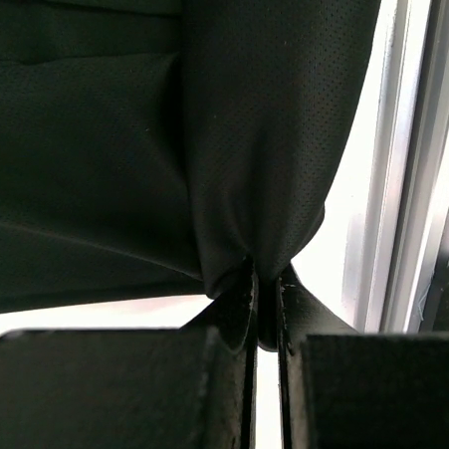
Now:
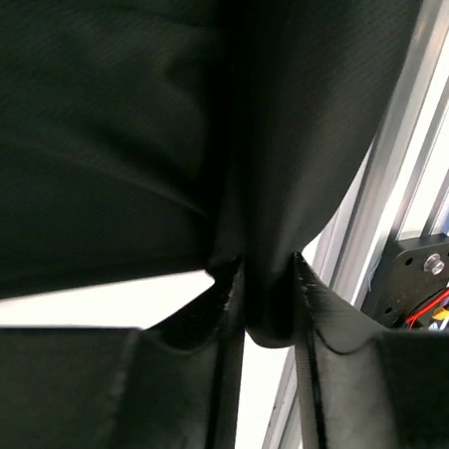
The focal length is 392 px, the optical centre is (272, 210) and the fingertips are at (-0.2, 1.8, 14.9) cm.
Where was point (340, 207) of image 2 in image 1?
[379, 230]
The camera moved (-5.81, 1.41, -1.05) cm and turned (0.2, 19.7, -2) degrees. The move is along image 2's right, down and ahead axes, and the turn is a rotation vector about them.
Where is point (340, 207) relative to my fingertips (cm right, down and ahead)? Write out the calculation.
In image 1: (379, 230)
Lens distortion: small
Corrected for the turn = (379, 230) rotated by (-0.2, -19.7, 2) degrees = (241, 232)
Disparity in x = 241 - 340 = -99 px
Pixels from centre = 241 - 272 = -31 px
Depth = (focal length * move right - pixels from centre * move ahead) / disparity = (392 * (-5.81) - (-31) * (-1.05)) / (-99) = (-2277.52 - 32.55) / (-99) = -2310.07 / (-99) = 23.3 cm
Right of the camera = (x - centre x) * depth / focal length = (340 - 272) * 23.3 / 392 = 4.0 cm
Down from the camera = (y - centre y) * depth / focal length = (207 - 210) * 23.3 / 392 = -0.2 cm
Offset = (right, down, depth) - fingertips = (4.0, -0.2, 23.3) - (-0.2, 1.8, 14.9) = (4.2, -2.0, 8.4) cm
Between the fingers? no
